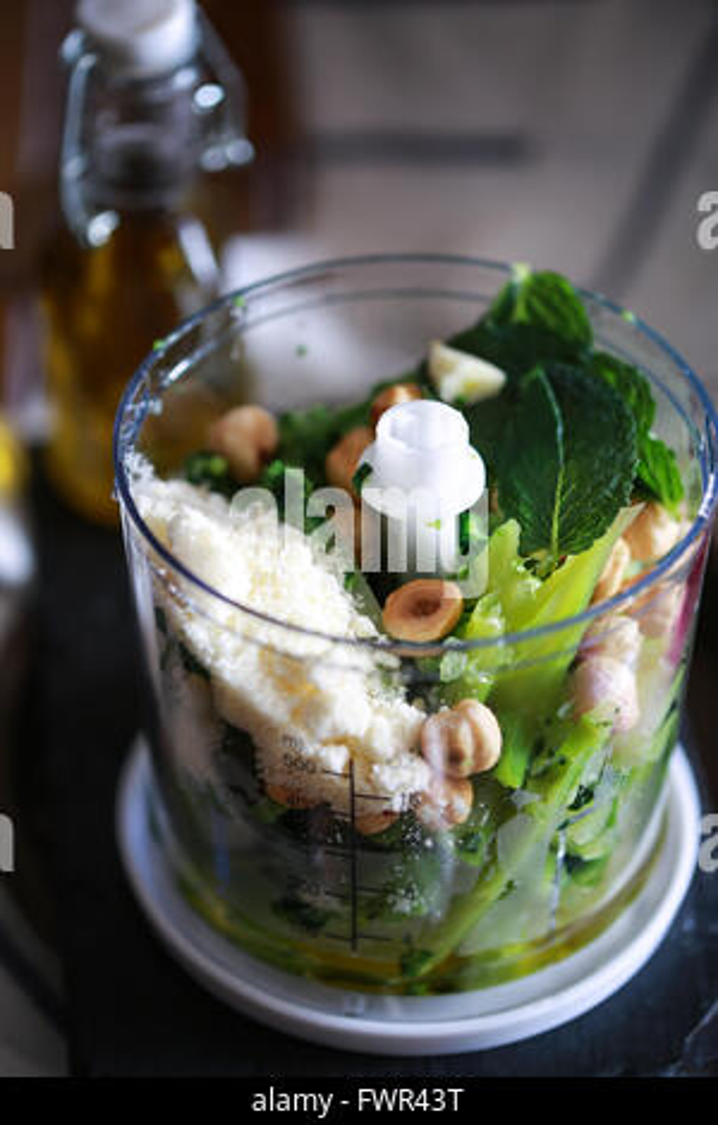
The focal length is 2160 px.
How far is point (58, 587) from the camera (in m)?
0.587
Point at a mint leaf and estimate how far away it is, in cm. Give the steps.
Position in the image: (566, 460)
Opposite edges: (556, 561), (575, 369)
Span in the image = √((575 - 556)² + (561 - 369)²) = 193 px
Physical span ≈ 4.1 cm
Distance from the camera = focal length · physical span / span in the image = 2160 · 4.1 / 193 = 45.9 cm
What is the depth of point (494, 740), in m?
0.417
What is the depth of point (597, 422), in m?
0.459
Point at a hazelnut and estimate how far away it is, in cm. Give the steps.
Position in the image: (463, 740)
Opposite edges: (424, 757), (496, 724)
Span in the image = √((496 - 424)² + (757 - 724)²) = 79 px
Physical span ≈ 1.5 cm
Distance from the camera = focal length · physical span / span in the image = 2160 · 1.5 / 79 = 41.0 cm
